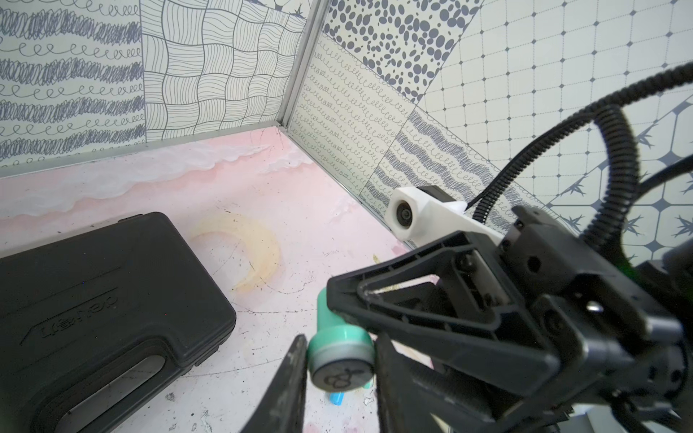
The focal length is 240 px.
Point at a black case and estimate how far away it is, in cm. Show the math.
Position in the image: (112, 296)
Edge pixels: (74, 236), (131, 414)
Span in pixels = √((131 - 74)² + (414 - 236)²) = 187 px
Actual span ≈ 18.6 cm
Distance from the camera = focal length · actual span / span in pixels = 240 · 18.6 / 187 = 23.9 cm
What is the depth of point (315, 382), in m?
0.091
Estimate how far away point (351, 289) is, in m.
0.106
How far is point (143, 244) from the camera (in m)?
0.297
